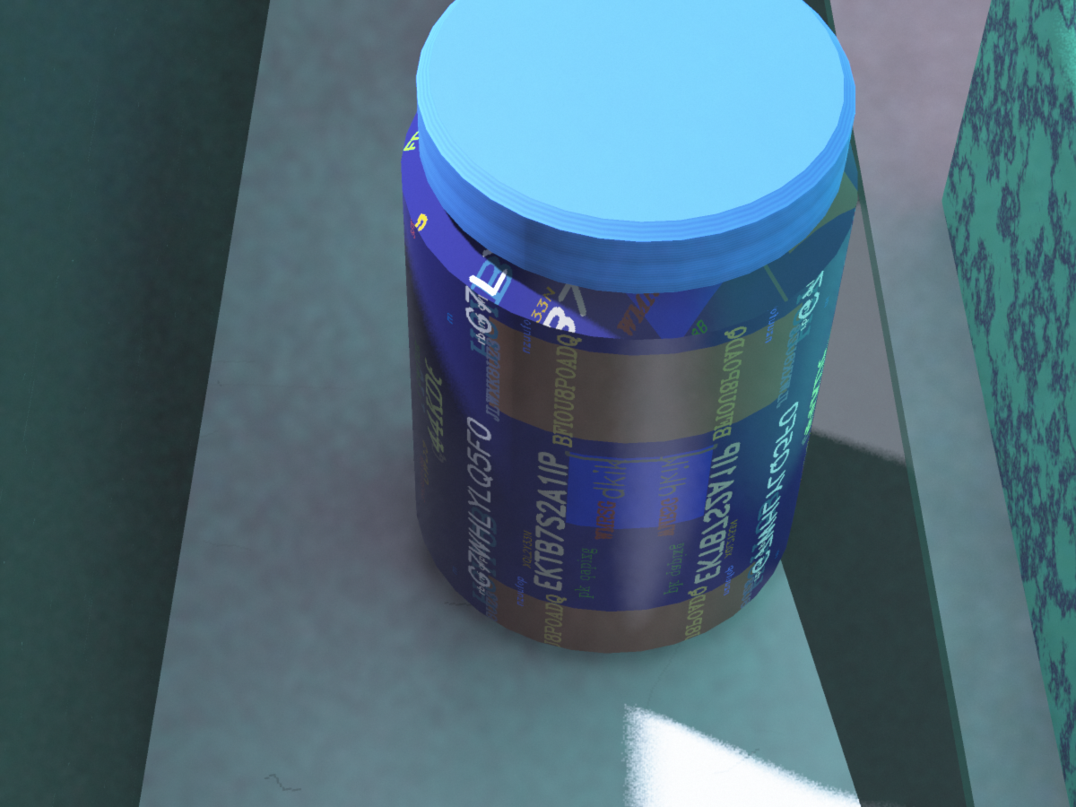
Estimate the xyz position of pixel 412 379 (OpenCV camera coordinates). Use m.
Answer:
(-0.022, -0.004, 0.354)

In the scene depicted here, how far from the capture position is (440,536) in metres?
0.371

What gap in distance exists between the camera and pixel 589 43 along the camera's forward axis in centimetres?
31.3

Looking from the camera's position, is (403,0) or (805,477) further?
(403,0)

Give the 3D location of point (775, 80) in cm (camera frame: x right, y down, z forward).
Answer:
(3.6, -4.9, 30.9)

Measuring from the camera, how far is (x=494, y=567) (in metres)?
0.360

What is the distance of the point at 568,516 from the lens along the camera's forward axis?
339 millimetres

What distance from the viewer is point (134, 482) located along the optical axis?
0.342 meters

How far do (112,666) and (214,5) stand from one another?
0.146 m

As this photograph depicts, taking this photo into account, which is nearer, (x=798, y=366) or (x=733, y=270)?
(x=733, y=270)

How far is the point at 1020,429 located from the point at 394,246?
0.959 meters

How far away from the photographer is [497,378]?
0.319 meters

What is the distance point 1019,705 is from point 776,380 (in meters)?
1.005

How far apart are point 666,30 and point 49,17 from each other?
0.095 metres

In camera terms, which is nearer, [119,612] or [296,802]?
[119,612]

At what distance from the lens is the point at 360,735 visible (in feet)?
1.197

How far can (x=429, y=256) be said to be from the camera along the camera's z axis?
0.314 meters
